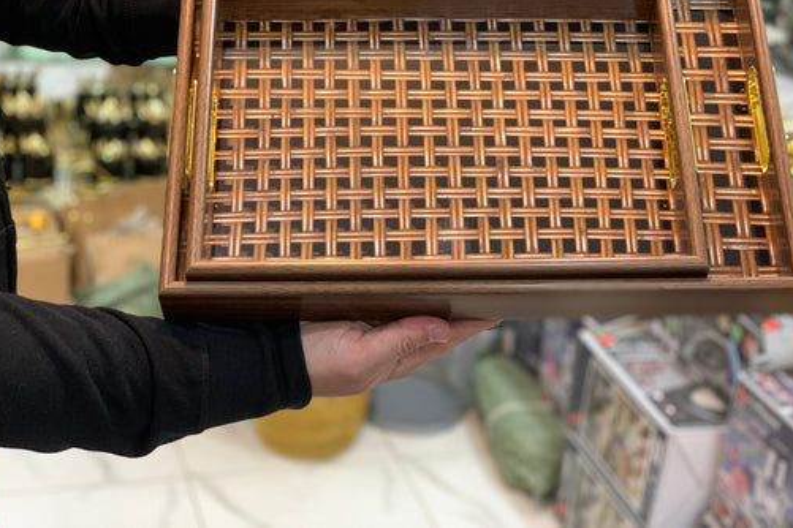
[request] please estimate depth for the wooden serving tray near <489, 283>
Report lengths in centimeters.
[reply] 129.8cm
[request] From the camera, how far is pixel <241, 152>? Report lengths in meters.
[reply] 1.327m
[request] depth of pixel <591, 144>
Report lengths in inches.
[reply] 52.9in
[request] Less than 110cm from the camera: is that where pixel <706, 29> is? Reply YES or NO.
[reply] NO
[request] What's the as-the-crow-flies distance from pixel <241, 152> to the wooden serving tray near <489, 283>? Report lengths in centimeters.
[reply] 22.4cm
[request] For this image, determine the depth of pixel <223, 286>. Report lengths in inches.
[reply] 50.7in
